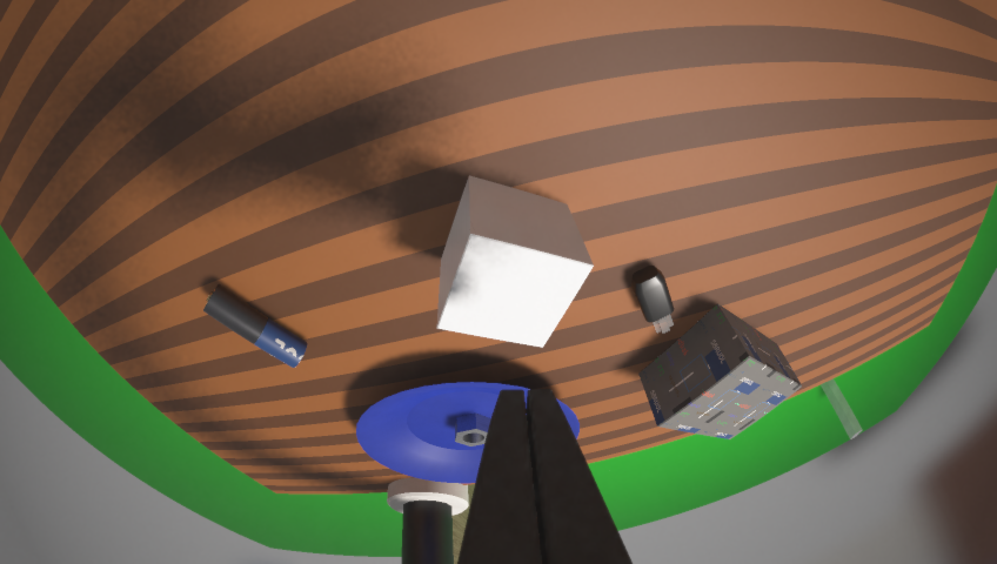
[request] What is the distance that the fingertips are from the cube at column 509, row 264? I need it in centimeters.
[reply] approximately 4.6 centimeters
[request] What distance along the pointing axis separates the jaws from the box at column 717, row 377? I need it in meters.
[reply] approximately 0.064 meters
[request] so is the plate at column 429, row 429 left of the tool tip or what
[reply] yes
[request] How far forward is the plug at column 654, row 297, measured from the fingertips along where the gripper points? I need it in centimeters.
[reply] approximately 8.4 centimeters
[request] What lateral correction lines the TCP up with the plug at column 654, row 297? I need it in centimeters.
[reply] right 7.6 centimeters
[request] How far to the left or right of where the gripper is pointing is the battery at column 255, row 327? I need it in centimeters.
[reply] left 14.3 centimeters
